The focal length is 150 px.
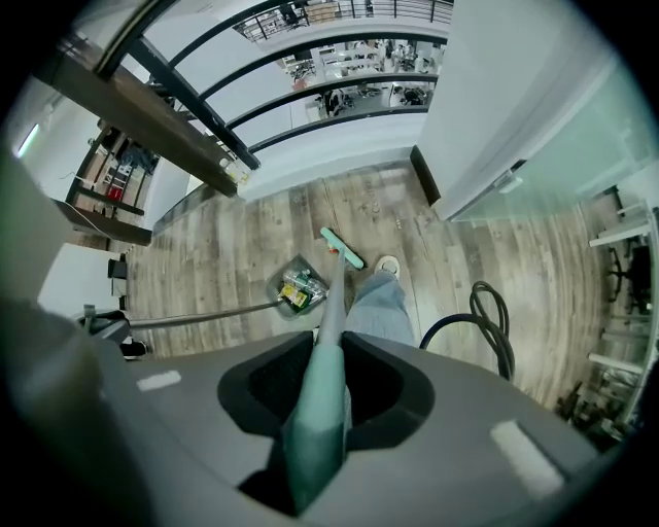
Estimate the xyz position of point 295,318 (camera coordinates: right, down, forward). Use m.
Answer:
(-0.164, 0.281, 0.705)

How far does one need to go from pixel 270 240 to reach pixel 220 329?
62.6cm

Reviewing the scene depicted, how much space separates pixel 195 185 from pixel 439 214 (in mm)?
2786

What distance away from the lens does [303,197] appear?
782 millimetres

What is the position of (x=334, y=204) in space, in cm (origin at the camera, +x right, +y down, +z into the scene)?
(2.2, -27.3, 74.5)

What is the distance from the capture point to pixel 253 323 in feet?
2.44

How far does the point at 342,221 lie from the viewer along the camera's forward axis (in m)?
0.73

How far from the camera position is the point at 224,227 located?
86.3cm

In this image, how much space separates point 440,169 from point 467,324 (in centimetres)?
70.0

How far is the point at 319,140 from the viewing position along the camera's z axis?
70.8 cm

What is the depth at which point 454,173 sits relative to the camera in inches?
17.11

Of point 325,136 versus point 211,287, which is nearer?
point 325,136

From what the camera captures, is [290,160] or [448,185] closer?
[448,185]

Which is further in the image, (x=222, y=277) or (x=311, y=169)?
(x=222, y=277)

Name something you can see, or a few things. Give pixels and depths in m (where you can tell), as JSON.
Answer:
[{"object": "teal broom grip", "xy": [317, 413]}, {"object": "dustpan", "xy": [297, 267], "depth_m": 0.738}]

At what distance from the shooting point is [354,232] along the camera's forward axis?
70.9 cm

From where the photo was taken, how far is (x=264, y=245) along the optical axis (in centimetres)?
78.9

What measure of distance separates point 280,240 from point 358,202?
0.43 metres
